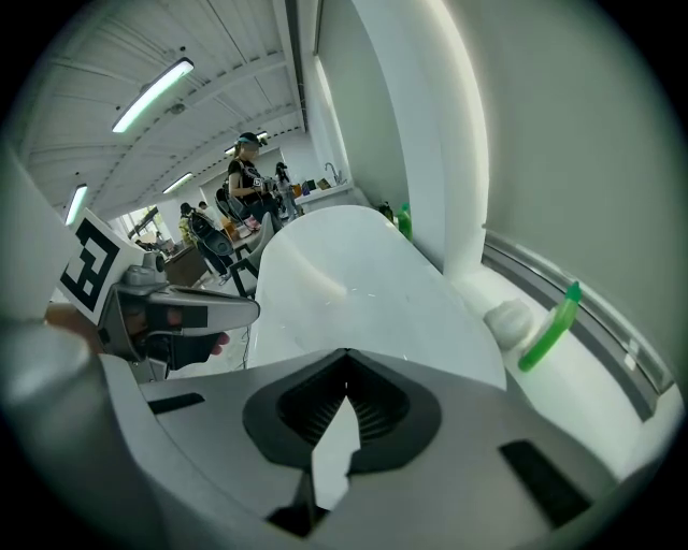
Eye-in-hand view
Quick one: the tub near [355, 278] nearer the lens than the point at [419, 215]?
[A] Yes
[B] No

[B] No

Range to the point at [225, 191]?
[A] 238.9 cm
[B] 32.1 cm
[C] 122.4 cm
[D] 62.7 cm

[C] 122.4 cm

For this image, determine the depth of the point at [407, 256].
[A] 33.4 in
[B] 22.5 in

[B] 22.5 in

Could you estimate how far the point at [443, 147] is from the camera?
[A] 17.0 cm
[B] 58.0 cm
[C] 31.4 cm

[C] 31.4 cm

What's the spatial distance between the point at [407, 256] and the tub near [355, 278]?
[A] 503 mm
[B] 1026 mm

[A] 503 mm

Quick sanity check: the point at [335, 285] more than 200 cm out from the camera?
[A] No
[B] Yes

[A] No

